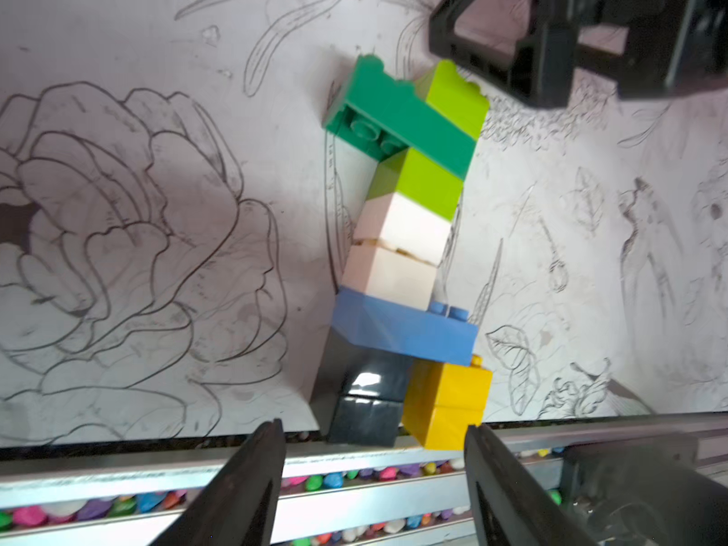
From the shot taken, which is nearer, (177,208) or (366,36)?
(177,208)

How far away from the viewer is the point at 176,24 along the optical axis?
120mm

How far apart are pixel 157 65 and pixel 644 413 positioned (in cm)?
42.2

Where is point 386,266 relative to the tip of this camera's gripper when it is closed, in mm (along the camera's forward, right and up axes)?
(31, 5, 52)

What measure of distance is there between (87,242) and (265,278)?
63 mm

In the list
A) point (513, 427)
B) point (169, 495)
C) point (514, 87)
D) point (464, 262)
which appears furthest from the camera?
point (513, 427)

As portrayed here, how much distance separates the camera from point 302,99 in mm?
139

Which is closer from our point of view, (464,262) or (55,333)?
(55,333)

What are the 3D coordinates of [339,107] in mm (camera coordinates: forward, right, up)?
(126, -10, 64)

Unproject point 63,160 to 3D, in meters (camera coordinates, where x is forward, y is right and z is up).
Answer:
(0.111, -0.105, 0.037)

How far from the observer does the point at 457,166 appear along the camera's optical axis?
0.136m

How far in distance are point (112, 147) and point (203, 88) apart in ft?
0.129

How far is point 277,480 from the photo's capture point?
0.293 feet

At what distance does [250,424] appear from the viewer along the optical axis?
0.469 ft

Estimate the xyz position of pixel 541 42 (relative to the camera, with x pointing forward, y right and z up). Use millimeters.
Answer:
(90, 54, 66)

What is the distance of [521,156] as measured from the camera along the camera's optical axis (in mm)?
192

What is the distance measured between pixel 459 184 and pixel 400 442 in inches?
5.30

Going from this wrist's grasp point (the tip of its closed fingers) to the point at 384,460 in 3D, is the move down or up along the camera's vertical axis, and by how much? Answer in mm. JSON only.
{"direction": "down", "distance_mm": 47}

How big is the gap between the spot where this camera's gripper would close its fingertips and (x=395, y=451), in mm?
88

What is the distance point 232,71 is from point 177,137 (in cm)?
3.4

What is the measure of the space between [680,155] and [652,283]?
0.113 metres

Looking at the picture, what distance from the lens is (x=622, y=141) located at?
23.1 centimetres

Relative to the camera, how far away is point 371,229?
13.6 centimetres

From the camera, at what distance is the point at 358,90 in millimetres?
120

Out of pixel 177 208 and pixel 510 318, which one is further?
pixel 510 318

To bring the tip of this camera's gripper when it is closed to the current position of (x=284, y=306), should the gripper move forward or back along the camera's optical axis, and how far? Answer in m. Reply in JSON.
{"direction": "forward", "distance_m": 0.048}

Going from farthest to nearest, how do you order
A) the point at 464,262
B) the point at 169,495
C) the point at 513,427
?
the point at 513,427 → the point at 464,262 → the point at 169,495
